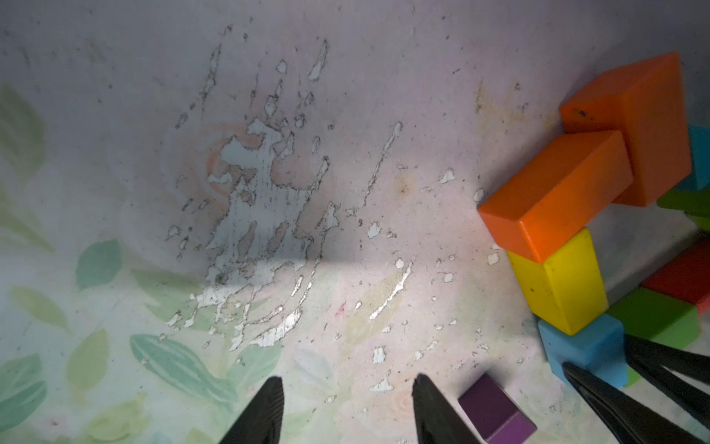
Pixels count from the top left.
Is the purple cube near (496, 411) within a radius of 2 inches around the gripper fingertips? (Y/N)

N.

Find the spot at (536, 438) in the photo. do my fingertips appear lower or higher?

Higher.

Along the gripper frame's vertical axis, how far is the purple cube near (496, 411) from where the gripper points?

Down: 3.2 inches.

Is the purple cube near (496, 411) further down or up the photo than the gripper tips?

Down.

